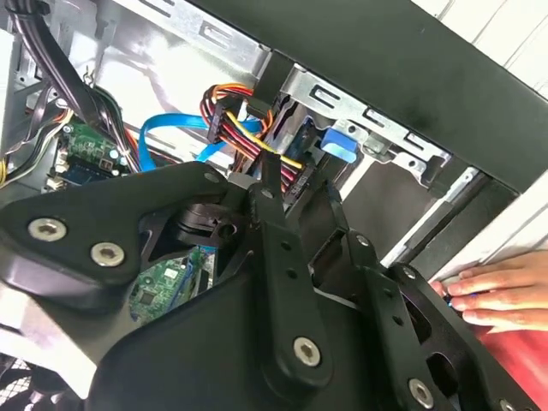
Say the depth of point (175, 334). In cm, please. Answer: 6.4cm
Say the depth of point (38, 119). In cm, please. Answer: 22.5cm
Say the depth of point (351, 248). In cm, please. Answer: 11.7cm
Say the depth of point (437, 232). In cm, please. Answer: 16.9cm
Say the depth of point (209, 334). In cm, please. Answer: 6.8cm
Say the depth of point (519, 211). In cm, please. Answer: 38.1cm
